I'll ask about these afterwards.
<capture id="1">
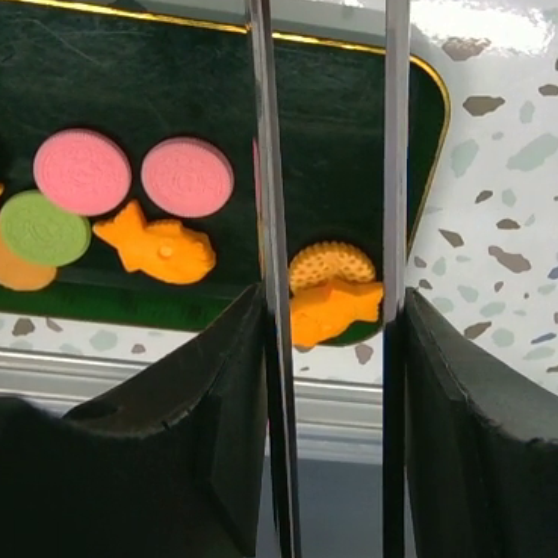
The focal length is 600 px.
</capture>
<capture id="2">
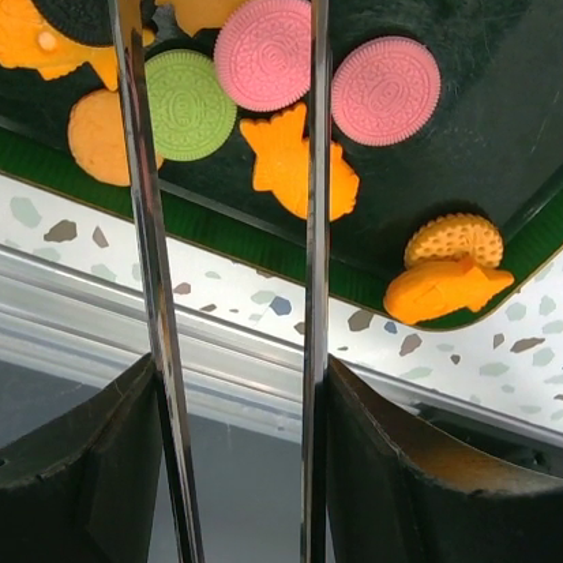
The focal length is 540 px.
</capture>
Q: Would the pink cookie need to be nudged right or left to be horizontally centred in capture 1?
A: right
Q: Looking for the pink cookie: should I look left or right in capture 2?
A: right
